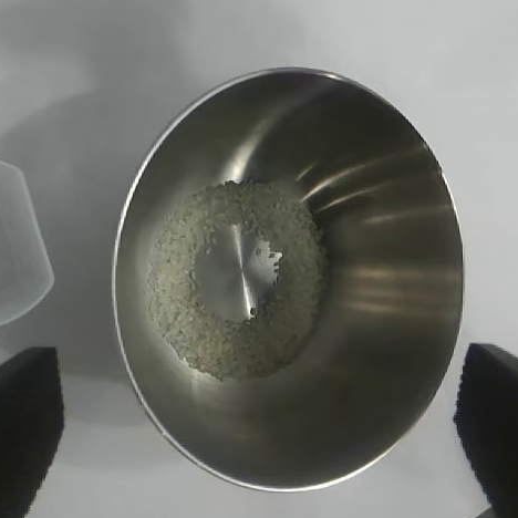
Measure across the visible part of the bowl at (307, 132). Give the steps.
Actual span ≈ 20.5 cm
Edge pixels: (288, 69), (288, 490)
Span in pixels = 490 − 69 = 421 px
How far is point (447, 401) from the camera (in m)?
0.470
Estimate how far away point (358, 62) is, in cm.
43.5
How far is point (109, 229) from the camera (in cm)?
34.5
